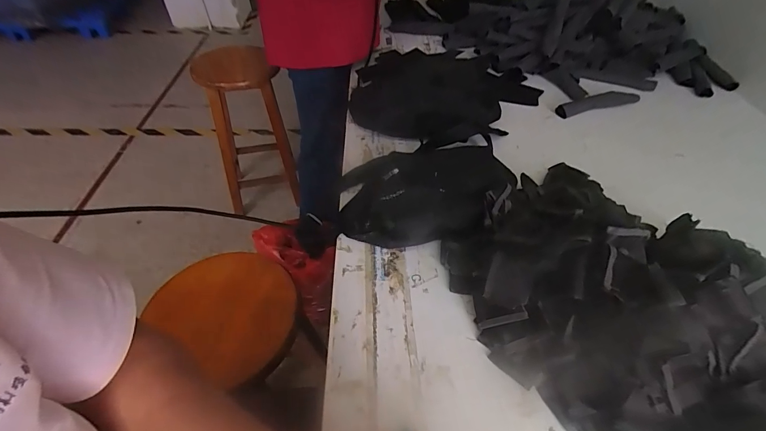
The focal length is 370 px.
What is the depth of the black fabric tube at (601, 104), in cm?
74.9
